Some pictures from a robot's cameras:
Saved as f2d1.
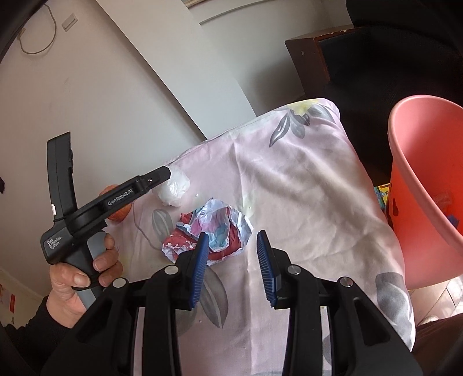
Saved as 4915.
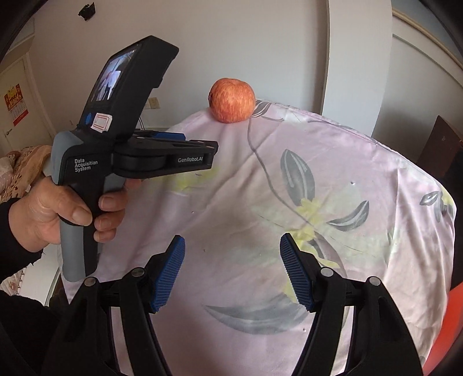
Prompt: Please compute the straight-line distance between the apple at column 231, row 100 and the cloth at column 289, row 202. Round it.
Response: 18 centimetres.

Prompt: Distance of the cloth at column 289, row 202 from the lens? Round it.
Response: 18 centimetres.

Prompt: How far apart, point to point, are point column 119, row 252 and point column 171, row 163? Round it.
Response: 12 centimetres.

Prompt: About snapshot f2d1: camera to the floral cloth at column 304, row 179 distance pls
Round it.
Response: 17 centimetres.

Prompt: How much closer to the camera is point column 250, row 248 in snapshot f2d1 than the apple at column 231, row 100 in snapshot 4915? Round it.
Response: 8 centimetres.

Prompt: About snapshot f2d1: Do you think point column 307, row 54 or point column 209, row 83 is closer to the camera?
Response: Point column 307, row 54.

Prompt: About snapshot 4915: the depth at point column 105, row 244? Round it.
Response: 16 centimetres.

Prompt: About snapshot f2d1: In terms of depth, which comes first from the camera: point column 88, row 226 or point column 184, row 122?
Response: Point column 88, row 226.

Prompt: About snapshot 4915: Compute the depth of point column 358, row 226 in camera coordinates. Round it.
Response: 15 centimetres.

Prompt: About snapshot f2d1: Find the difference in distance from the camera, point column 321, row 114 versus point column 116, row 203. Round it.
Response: 8 centimetres.

